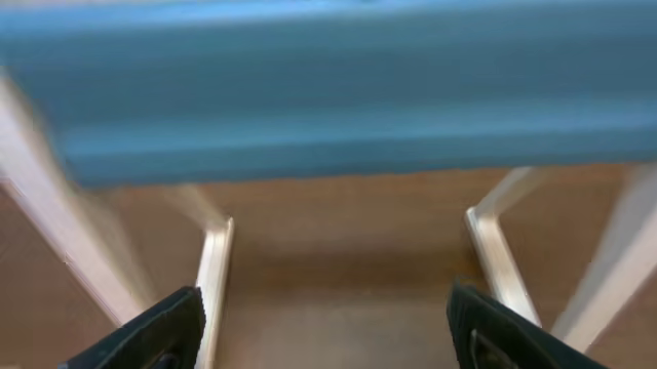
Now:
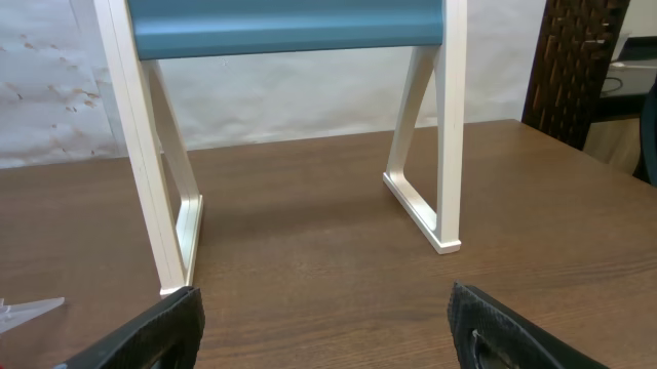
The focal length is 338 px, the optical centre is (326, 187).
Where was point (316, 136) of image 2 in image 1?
hidden
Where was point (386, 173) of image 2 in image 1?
[472, 213]
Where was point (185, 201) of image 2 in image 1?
[209, 237]
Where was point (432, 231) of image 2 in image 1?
hidden
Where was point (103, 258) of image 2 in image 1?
hidden
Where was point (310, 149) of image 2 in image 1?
hidden
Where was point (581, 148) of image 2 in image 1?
out of view
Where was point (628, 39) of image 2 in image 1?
out of view
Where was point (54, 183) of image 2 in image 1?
hidden
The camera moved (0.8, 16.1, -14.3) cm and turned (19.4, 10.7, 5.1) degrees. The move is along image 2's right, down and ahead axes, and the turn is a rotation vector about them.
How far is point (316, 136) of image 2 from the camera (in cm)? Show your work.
Same point in image 1: hidden, so can't triangulate
Depth ≈ 66.1 cm
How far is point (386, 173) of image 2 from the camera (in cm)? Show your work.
Same point in image 1: (472, 213)
Lens distortion: small
Without the rotation = (472, 213) rotated by (-19.4, -10.7, -5.1) degrees = (417, 319)
Parallax in y = 319 - 173 = 146 px
Pixels from centre = 319 - 187 = 132 px
Depth = (focal length * move down - pixels from centre * move ahead) / parallax = (338 * 16.1 - 132 * (-14.3)) / 146 = (5441.8 - (-1887.6)) / 146 = 7329.4 / 146 = 50.2 cm
